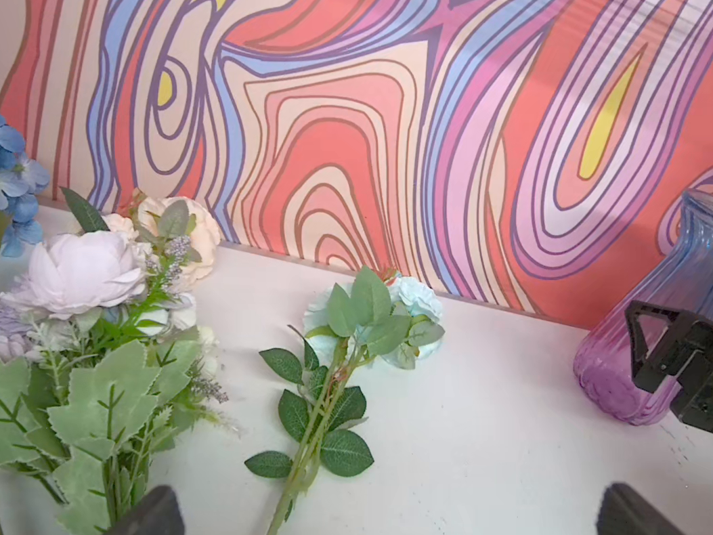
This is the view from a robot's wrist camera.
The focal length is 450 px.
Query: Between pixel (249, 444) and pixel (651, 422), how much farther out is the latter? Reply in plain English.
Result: Looks like 0.140m.
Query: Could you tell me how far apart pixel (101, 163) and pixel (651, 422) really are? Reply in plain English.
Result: Just about 0.647m.
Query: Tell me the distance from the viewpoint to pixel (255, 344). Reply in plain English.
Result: I'd say 0.412m.
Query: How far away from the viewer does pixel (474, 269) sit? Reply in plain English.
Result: I'd say 0.596m.
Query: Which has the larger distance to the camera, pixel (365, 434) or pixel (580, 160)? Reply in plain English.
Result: It's pixel (580, 160).
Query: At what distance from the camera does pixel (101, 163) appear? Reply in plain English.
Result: Roughly 0.503m.
